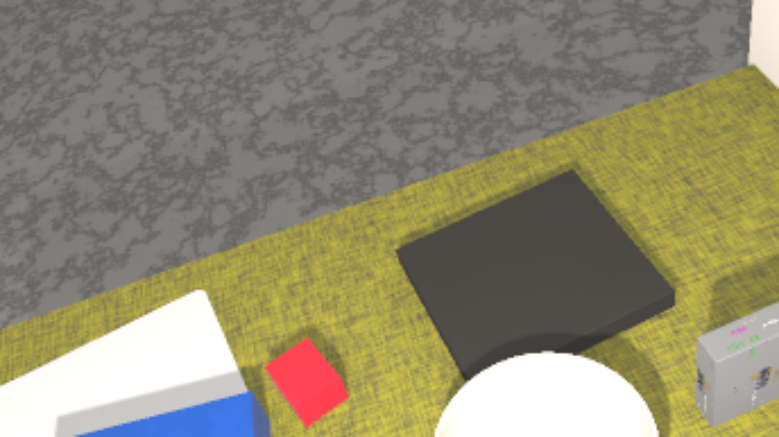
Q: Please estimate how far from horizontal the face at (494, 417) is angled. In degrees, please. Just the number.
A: 49
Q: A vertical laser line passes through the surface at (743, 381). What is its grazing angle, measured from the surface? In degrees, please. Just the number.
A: 0
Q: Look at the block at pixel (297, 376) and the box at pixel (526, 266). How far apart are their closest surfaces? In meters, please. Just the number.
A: 0.093
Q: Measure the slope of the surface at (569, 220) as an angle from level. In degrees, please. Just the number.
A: 0
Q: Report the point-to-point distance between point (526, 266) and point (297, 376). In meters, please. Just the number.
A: 0.219
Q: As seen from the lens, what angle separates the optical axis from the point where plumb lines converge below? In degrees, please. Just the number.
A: 45
